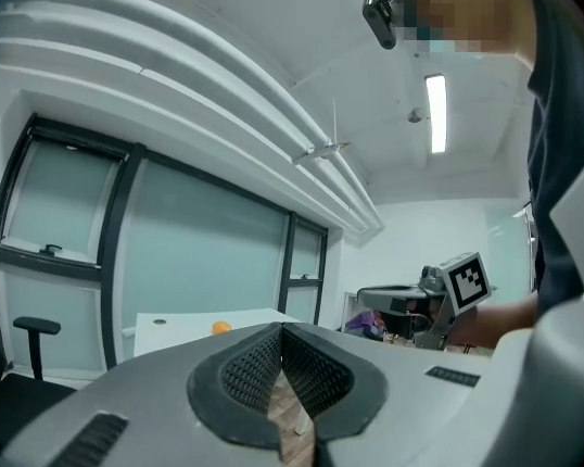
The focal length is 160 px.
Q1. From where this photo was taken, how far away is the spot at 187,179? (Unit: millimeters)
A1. 1203 millimeters

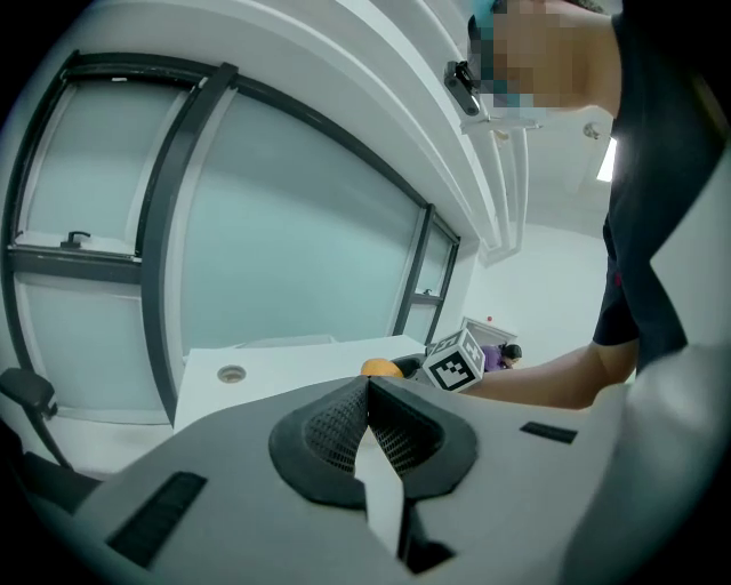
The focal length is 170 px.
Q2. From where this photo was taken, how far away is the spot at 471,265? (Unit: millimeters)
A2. 2090 millimeters

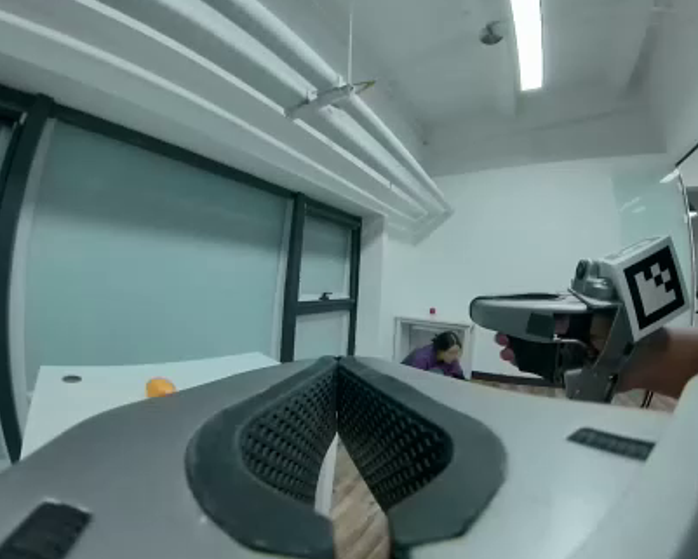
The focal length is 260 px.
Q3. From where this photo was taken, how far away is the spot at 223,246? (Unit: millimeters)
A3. 1588 millimeters

